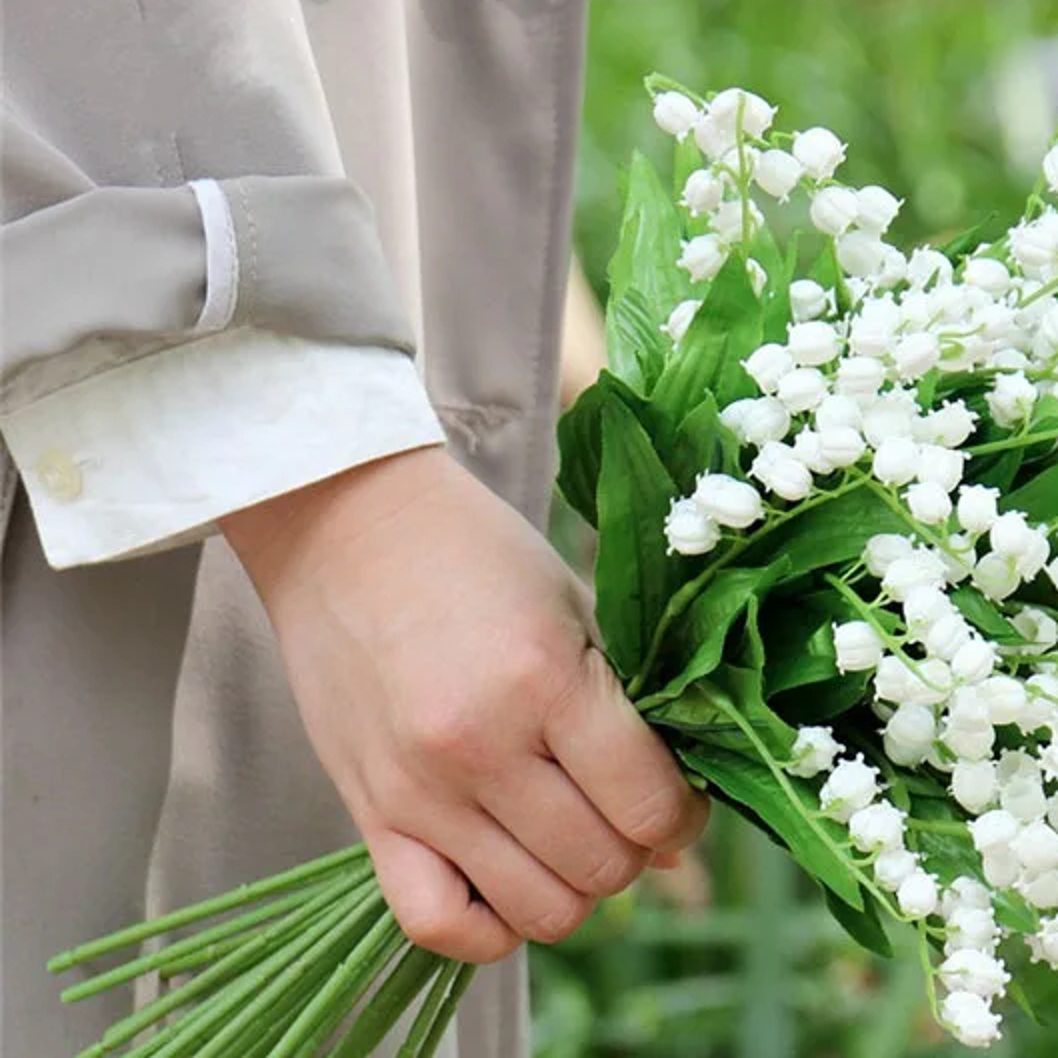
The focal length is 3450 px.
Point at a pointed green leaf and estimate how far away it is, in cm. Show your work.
Pixel: (631, 539)
Opposite edges: (619, 399), (633, 673)
Apparent span = sqrt((633 - 619)^2 + (673 - 399)^2) = 274 px
Physical span ≈ 6.5 cm
Depth = focal length * physical span / apparent span = 3450 * 6.5 / 274 = 81.8 cm
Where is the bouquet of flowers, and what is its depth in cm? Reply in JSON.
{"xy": [913, 633], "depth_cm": 77.1}
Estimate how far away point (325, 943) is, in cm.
85.8
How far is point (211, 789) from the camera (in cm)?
88.6
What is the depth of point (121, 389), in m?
0.83
